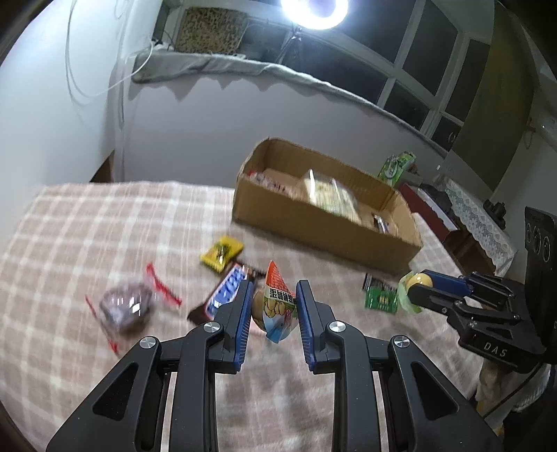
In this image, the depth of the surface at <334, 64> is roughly 43.5 inches.
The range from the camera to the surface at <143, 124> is 20.7 inches.
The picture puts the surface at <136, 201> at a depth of 9.3 inches.
